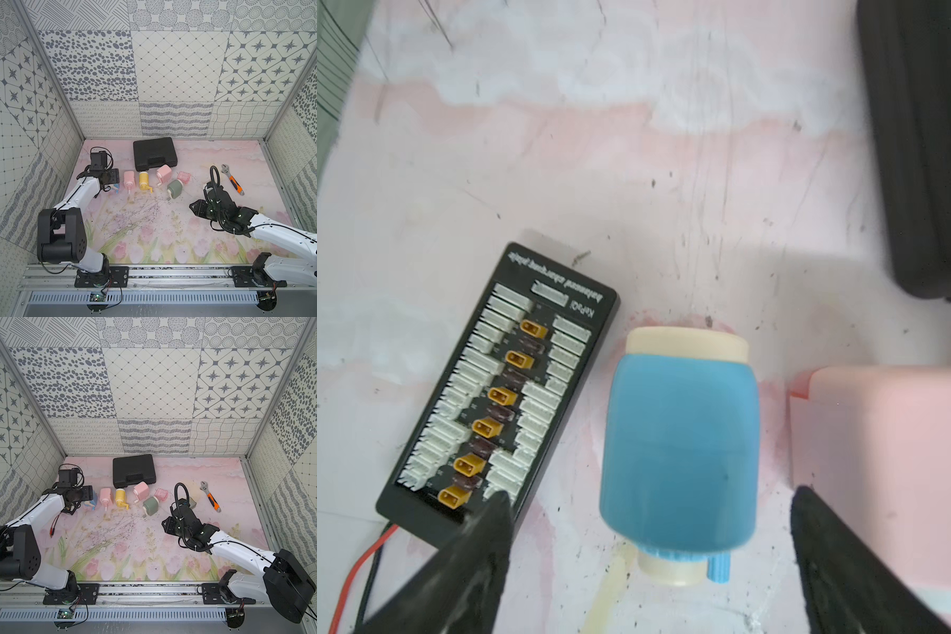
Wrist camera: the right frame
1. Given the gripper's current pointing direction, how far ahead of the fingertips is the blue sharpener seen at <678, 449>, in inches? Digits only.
0.7
